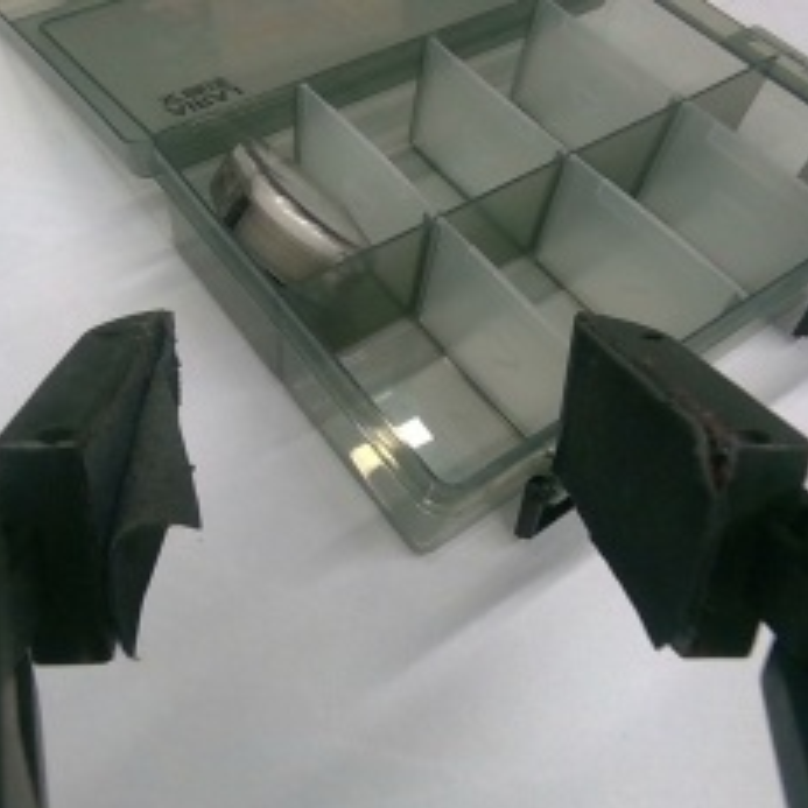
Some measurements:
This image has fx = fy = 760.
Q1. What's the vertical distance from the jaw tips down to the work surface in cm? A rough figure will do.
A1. The drop is 9 centimeters.

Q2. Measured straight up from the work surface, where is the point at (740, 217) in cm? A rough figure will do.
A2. Its height is 2 centimeters.

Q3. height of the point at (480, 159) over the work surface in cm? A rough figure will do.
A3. It's 2 centimeters up.

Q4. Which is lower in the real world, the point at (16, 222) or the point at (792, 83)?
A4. The point at (16, 222) is lower.

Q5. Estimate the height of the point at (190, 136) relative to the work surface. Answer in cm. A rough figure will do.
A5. It's 4 centimeters up.

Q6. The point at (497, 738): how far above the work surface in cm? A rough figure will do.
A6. It's 0 centimeters up.

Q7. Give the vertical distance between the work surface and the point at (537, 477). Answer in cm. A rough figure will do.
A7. It's 3 centimeters up.

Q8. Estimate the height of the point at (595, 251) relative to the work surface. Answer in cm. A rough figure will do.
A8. It's 2 centimeters up.

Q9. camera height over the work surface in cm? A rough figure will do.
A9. The camera is at 18 centimeters.

